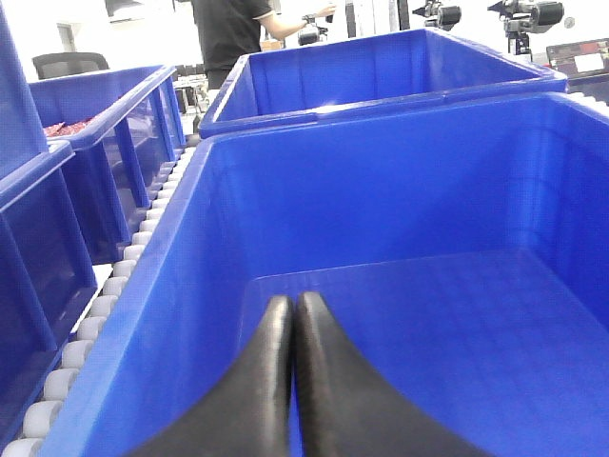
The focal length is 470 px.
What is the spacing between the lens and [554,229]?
43.4 centimetres

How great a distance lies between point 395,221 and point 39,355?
0.347 metres

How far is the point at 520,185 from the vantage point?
45.7 centimetres

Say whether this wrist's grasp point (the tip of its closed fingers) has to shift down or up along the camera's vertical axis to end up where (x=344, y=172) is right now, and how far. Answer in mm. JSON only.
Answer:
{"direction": "up", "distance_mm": 65}

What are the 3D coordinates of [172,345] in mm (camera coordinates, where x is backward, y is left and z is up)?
(-249, 64, -71)

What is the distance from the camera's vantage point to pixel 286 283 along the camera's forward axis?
19.30 inches

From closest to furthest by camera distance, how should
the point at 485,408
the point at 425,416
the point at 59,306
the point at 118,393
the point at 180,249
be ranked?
the point at 425,416
the point at 118,393
the point at 180,249
the point at 485,408
the point at 59,306

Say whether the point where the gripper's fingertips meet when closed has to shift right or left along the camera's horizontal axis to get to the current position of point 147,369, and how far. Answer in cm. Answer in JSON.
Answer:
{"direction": "left", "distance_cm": 6.5}

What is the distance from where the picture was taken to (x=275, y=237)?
0.482 metres

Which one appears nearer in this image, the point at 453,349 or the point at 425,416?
the point at 425,416

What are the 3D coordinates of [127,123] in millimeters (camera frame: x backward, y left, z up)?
(-636, 226, 115)

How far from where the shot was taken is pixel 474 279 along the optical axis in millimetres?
458

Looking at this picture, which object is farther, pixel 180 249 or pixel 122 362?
pixel 180 249

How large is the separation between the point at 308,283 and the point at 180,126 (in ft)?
1.769

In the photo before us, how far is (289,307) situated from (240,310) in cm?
34.5

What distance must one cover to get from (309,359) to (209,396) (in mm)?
23

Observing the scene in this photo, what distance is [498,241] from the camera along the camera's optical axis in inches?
19.05

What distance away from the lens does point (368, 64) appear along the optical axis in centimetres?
85.3

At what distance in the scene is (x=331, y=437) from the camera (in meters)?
0.063

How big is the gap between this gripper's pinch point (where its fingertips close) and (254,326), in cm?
32.8

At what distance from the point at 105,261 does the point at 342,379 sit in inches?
21.50

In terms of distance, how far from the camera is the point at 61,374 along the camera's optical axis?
1.335 ft

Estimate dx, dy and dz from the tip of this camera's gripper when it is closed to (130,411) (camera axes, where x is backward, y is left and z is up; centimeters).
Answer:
(-6.6, 6.5, -4.9)

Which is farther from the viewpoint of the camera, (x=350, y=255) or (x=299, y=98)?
(x=299, y=98)

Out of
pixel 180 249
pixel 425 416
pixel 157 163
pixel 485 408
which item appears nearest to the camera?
pixel 425 416

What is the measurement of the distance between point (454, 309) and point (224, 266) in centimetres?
20.8

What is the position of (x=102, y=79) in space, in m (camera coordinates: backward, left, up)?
(-0.897, 0.364, 0.244)
